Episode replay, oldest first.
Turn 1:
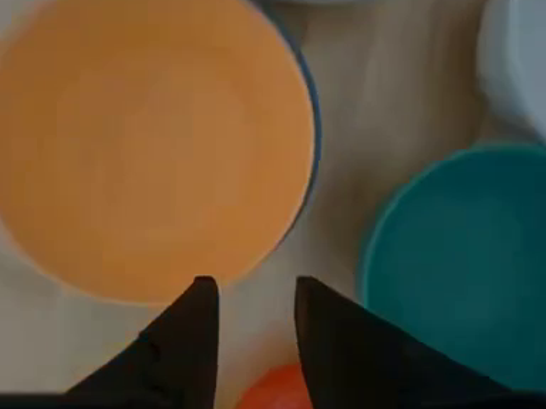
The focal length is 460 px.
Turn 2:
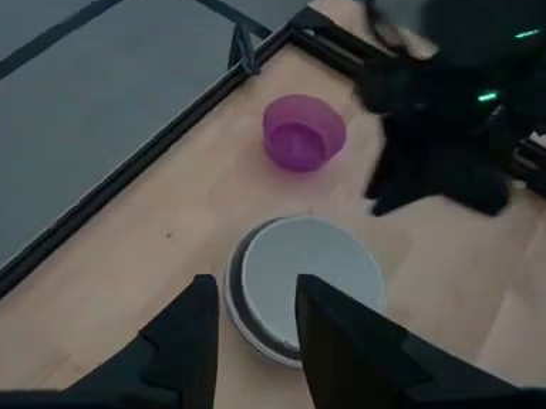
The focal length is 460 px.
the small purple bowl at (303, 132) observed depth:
0.71 m.
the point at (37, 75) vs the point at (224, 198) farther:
The point at (37, 75).
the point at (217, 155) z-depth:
0.65 m.
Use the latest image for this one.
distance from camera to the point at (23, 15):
1.75 m.
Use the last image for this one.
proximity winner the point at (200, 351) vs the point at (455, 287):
The point at (200, 351).
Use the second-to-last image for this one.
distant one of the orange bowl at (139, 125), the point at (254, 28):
The orange bowl at (139, 125).
